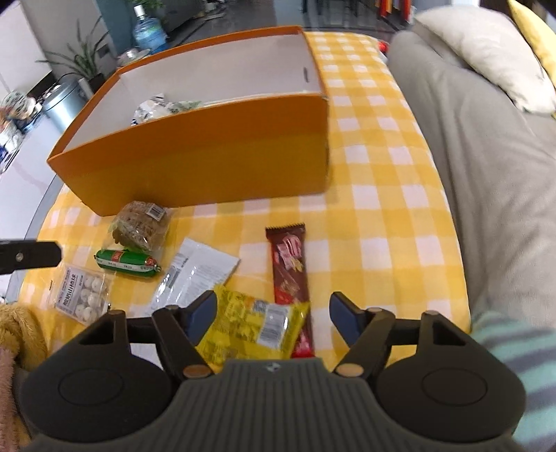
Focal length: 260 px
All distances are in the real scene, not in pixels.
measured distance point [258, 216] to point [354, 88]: 286 millimetres
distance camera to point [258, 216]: 260 millimetres
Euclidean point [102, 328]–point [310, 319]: 154 millimetres
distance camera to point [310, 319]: 192 millimetres
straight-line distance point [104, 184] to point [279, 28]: 299 millimetres
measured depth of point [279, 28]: 273 millimetres
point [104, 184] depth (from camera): 238 millimetres
